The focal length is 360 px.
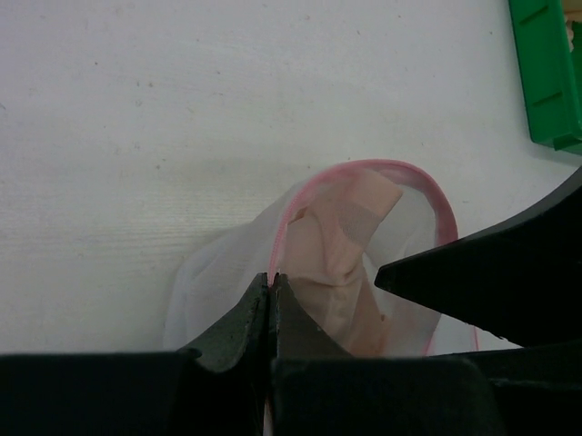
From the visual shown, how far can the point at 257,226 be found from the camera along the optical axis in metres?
0.254

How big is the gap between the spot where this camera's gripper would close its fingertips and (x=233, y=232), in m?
0.111

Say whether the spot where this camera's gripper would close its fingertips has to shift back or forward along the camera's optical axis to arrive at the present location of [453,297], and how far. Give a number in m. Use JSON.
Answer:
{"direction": "forward", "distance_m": 0.029}

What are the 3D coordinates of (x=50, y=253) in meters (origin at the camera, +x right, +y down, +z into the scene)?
(-0.139, 0.019, 0.197)

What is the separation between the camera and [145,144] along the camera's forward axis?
233mm

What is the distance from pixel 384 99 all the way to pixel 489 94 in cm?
19.0

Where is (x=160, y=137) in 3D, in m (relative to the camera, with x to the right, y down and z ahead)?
(-0.092, -0.056, 0.239)

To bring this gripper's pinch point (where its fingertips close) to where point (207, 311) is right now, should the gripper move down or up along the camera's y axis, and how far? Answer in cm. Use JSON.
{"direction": "down", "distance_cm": 3.4}

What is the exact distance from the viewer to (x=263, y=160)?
27.3 centimetres

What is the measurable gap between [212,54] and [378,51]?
0.180 metres

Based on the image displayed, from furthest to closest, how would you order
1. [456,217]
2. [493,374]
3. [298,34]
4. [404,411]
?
1. [456,217]
2. [298,34]
3. [493,374]
4. [404,411]

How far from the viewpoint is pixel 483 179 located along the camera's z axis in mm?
408

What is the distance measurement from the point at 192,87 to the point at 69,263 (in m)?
0.144

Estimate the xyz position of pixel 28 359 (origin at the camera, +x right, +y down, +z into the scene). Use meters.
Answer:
(-0.025, 0.013, 0.033)

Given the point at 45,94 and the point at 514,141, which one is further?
the point at 514,141

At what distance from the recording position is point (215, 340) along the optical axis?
0.266ft

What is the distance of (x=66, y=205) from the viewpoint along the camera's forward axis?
20.5 centimetres

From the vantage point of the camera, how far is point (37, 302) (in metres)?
0.191

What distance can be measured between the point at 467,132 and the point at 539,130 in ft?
0.451

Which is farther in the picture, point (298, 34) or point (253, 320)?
point (298, 34)

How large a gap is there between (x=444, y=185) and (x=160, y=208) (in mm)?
284

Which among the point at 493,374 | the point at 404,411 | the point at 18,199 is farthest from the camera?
the point at 18,199

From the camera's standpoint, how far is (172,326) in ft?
0.726

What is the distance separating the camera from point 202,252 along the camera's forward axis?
0.238 metres

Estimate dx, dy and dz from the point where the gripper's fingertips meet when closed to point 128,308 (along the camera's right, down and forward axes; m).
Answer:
(-0.093, 0.028, 0.063)

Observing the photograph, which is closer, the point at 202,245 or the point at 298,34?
the point at 202,245

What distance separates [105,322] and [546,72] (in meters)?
0.565
